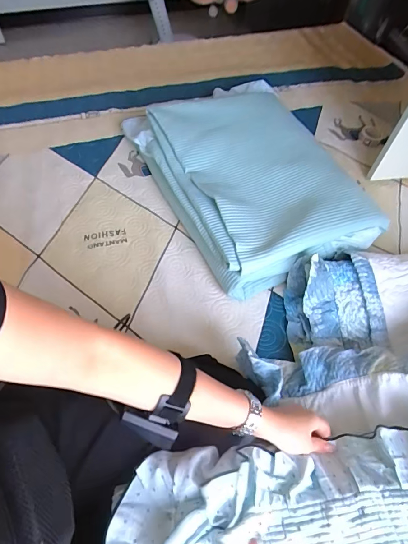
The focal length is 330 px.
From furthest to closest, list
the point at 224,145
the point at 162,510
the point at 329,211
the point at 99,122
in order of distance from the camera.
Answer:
the point at 99,122 > the point at 224,145 > the point at 329,211 > the point at 162,510

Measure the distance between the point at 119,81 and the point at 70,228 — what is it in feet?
2.018

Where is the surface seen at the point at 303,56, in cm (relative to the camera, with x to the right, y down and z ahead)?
(33.9, -73.5, 113.4)

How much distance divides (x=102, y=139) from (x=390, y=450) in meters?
0.915

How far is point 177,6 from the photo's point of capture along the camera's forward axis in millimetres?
2173

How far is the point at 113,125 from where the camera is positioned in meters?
0.954

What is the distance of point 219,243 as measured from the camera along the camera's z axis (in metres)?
0.619

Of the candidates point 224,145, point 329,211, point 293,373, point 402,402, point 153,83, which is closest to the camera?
point 402,402

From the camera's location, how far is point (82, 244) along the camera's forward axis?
734mm

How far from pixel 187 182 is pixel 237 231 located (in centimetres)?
18.1

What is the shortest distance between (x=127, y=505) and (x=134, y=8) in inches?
107.22

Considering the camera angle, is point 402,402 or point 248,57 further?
point 248,57

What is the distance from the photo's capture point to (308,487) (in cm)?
40.6

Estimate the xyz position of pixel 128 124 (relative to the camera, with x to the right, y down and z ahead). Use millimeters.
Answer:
(-202, -394, 892)

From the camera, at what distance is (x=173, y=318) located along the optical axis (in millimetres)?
648

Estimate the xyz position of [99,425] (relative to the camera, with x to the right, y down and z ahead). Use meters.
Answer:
(-0.126, 0.185, 0.402)

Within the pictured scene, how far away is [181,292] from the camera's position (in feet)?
2.223

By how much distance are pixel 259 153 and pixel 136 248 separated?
36.2cm

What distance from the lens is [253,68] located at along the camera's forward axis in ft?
3.707

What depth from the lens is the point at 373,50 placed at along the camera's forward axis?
1214mm

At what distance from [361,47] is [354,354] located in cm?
123.6

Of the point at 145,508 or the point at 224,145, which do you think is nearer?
the point at 145,508
